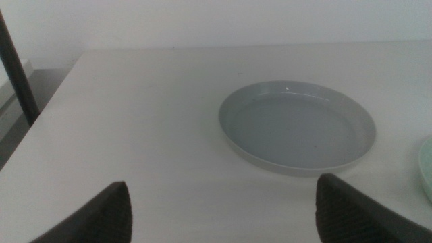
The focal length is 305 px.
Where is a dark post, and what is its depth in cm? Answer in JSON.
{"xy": [17, 68], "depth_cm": 37.5}
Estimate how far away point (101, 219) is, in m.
0.090
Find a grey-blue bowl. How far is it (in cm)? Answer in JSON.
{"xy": [297, 126], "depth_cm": 38.3}
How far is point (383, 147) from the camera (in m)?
0.349
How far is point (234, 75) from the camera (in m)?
0.506
